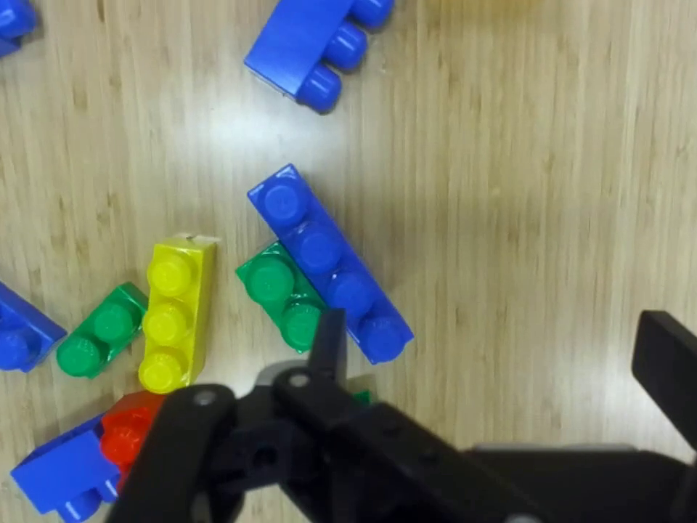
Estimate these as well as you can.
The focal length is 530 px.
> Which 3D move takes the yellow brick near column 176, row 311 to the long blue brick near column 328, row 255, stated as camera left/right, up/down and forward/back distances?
9.7 cm to the right, 3.4 cm up, 3.9 cm back
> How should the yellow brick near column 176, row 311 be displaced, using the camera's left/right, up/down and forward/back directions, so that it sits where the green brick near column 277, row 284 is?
7.0 cm to the right, 1.8 cm up, 3.7 cm back
